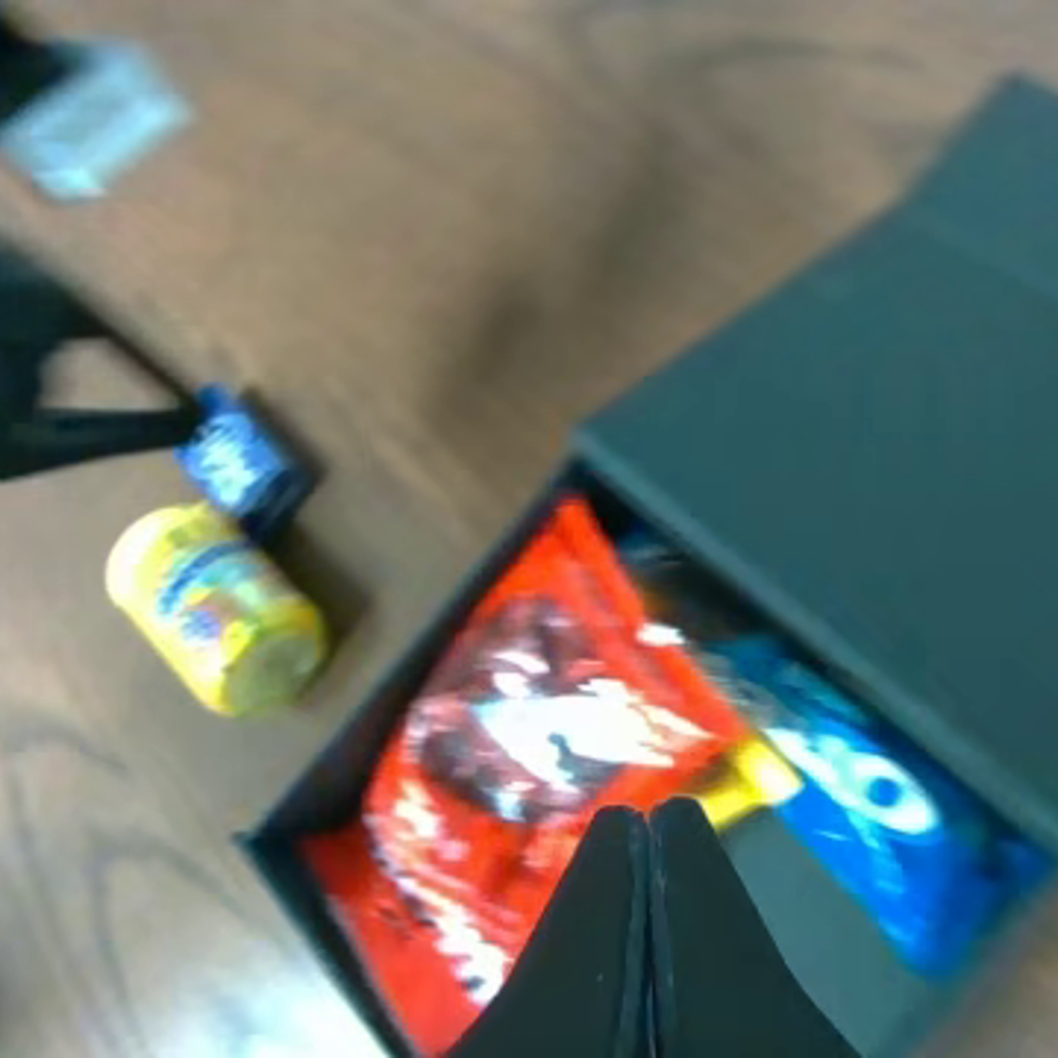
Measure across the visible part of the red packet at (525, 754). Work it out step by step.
Physical span ≈ 14.1 cm
Edges: (354, 934), (650, 624)
Apparent span = √((650 − 354)² + (934 − 624)²) = 429 px
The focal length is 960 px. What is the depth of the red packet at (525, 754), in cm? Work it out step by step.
Depth = focal length × physical span ÷ apparent span = 960 × 14.1 ÷ 429 = 31.6 cm
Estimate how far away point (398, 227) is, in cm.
49.1
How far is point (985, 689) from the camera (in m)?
0.264
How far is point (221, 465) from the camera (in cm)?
45.4
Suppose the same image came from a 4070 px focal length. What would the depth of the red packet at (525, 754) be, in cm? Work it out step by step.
Depth = focal length × physical span ÷ apparent span = 4070 × 14.1 ÷ 429 = 133.8 cm
